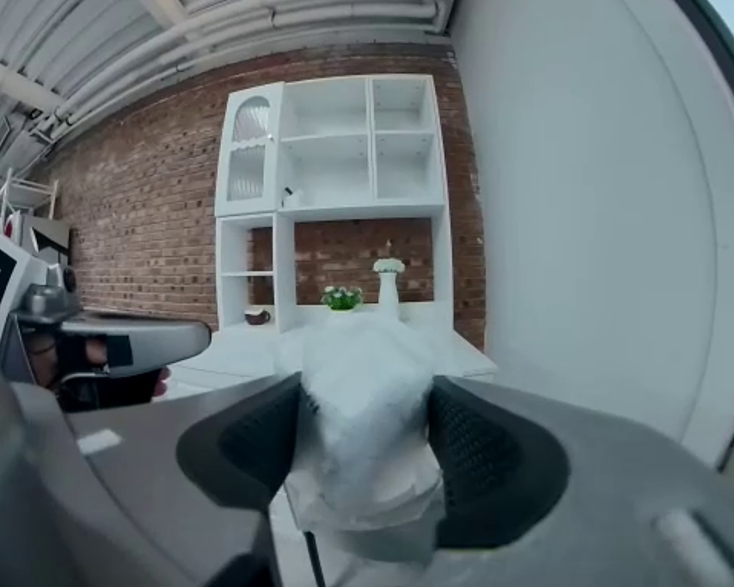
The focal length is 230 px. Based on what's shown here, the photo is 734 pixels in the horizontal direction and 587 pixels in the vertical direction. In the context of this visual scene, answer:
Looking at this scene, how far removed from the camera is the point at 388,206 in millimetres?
864

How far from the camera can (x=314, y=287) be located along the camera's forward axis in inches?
47.42

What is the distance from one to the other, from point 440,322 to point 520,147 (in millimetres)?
815

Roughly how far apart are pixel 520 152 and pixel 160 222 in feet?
6.684

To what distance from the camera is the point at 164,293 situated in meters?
1.227

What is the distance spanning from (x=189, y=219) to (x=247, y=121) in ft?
2.403

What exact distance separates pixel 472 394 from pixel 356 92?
127.8cm

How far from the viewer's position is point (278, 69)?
3.412 ft

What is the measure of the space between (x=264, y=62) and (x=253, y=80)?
173 millimetres

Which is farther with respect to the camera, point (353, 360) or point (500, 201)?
point (500, 201)

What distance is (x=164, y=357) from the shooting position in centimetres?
15.3

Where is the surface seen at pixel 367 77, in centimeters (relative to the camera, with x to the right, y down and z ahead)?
(-0.4, -95.8, 77.3)

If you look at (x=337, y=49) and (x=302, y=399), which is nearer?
(x=302, y=399)

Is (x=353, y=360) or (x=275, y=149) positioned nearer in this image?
(x=353, y=360)

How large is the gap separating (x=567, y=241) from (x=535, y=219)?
0.181 m

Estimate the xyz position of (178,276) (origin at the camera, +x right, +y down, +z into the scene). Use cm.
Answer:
(-116.9, -7.4, 121.1)

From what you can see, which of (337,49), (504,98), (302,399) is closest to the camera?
(302,399)

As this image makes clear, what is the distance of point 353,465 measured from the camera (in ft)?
0.264

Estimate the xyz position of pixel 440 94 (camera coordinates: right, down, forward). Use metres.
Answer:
(0.444, -1.184, 1.050)

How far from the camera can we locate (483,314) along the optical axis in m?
1.209

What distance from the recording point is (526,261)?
0.815m

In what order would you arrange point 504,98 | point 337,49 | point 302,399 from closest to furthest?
point 302,399
point 504,98
point 337,49

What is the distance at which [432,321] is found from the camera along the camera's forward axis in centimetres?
102.6
